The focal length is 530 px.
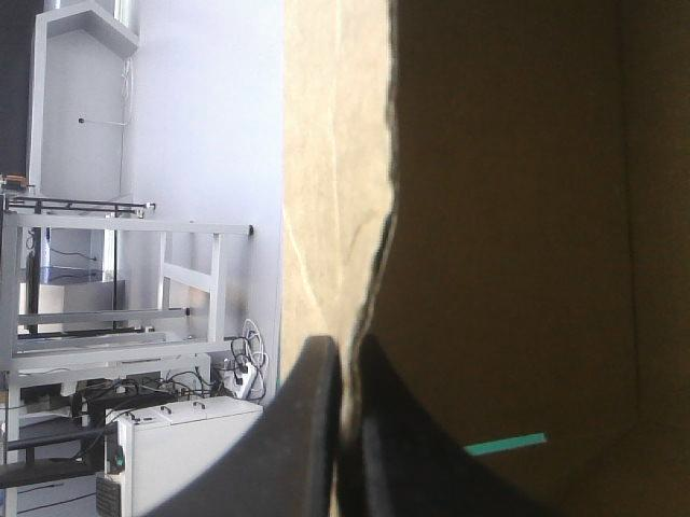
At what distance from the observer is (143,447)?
2.260m

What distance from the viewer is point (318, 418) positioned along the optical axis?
0.082 m

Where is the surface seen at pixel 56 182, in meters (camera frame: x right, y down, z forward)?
(-2.054, -0.359, 3.896)

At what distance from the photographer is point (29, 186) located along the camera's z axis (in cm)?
368.6

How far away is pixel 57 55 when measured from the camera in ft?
12.863

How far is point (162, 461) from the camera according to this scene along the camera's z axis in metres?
2.297

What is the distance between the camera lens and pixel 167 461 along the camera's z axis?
2.313 m

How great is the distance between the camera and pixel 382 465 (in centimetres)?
6.9

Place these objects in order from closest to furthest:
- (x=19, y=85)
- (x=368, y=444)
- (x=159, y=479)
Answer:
(x=368, y=444) → (x=159, y=479) → (x=19, y=85)

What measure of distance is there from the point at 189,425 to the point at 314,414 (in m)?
2.531

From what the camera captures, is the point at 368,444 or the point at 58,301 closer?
the point at 368,444

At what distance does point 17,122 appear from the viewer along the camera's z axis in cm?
365.0

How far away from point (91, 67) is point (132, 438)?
297.6 centimetres

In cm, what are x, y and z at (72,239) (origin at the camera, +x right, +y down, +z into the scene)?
(-197.8, 5.6, 397.5)

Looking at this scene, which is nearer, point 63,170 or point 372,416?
point 372,416

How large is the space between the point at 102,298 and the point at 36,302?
0.438 m
